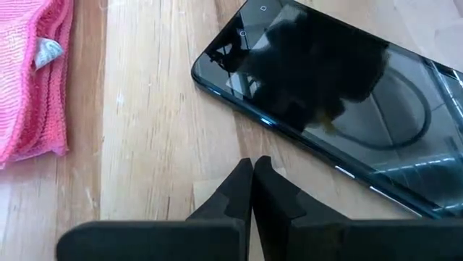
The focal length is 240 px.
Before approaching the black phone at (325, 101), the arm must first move 0.040 m right and 0.026 m up.
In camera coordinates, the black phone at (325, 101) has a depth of 0.124 m.
